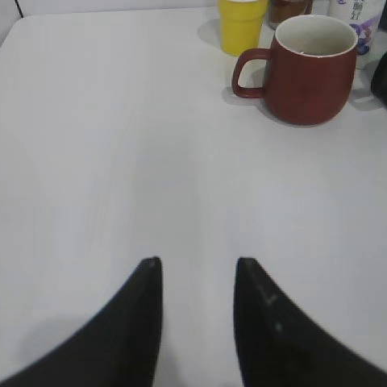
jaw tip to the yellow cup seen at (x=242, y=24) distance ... 420 mm
